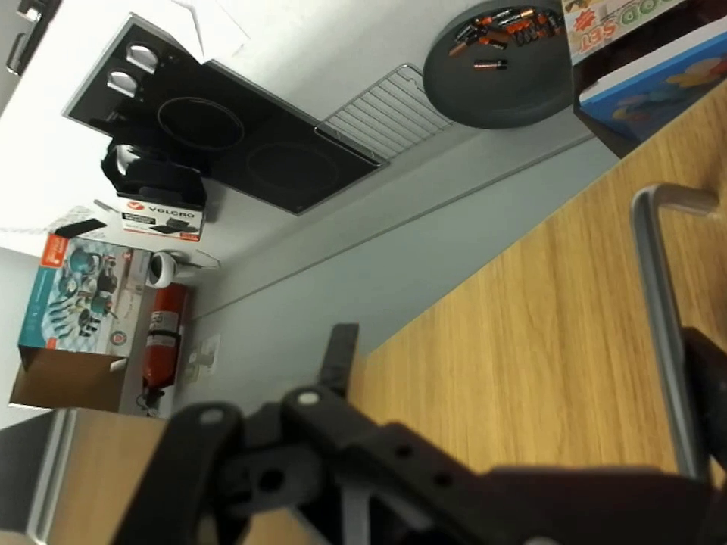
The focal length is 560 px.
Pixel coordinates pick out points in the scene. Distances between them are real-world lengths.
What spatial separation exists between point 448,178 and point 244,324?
0.71m

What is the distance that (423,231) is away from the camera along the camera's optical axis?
106.0 centimetres

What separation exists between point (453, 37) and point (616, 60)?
266mm

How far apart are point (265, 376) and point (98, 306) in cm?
46.3

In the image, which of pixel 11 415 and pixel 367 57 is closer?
pixel 367 57

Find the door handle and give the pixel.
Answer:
(660, 302)

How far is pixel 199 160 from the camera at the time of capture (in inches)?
43.94

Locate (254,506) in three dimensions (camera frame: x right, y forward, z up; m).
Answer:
(-0.022, 0.116, -0.048)

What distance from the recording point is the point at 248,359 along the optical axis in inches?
56.04

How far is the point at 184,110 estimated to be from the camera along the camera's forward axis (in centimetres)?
97.4

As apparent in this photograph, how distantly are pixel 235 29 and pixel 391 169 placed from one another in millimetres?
416

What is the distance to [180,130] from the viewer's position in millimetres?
1029

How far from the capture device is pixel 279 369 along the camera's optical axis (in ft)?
4.31

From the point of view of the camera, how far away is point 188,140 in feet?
3.47

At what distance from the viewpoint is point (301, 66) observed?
875 millimetres

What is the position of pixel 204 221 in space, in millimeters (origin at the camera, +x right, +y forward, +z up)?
(-379, 1360, 123)

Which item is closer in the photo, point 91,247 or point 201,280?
point 91,247

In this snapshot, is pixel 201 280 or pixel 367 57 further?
pixel 201 280
